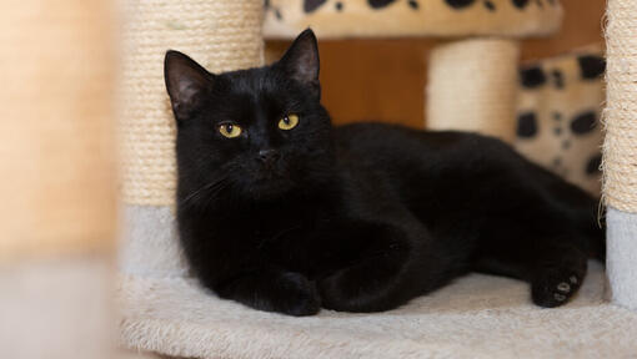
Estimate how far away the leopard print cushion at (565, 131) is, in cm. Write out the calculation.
Edges: (601, 50), (594, 193)
True size ≈ 13.5 cm
Apparent size = √((601 - 594)² + (193 - 50)²) = 143 px
Focal length ≈ 1130 px
Distance from the camera = focal length × true size / apparent size = 1130 × 13.5 / 143 = 106.7 cm
